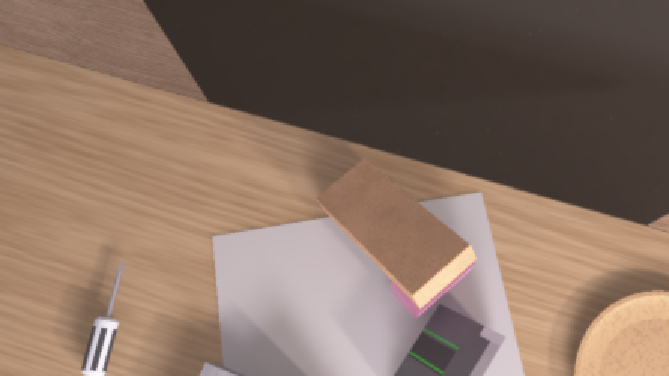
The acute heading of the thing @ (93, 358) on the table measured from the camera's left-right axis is 81°.
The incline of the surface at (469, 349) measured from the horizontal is 44°.
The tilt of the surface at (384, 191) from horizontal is 29°.
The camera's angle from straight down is 18°.
